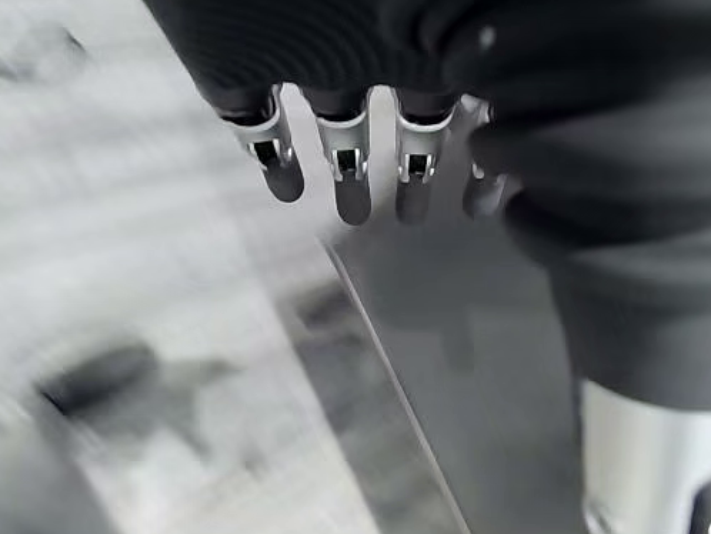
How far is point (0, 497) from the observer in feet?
1.449

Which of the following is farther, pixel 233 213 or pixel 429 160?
pixel 233 213

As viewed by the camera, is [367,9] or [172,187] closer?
[367,9]

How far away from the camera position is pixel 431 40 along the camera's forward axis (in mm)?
64

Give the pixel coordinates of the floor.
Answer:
(99, 271)

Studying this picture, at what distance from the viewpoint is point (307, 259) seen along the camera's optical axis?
620 mm

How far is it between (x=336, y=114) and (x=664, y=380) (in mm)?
109

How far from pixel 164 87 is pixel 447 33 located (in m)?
0.634

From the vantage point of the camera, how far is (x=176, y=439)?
50.8 cm

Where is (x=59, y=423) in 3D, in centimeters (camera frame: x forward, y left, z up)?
(47.4, 29.8, -16.0)

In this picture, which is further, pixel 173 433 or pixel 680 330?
pixel 173 433

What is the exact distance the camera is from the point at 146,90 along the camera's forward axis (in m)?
0.596

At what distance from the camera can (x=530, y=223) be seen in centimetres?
6.5

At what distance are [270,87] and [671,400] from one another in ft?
0.329

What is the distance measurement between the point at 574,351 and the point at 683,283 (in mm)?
21

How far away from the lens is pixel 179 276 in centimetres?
55.2

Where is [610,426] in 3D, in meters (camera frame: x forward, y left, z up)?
(0.071, -0.043, -0.027)

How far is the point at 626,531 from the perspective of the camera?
0.270 feet
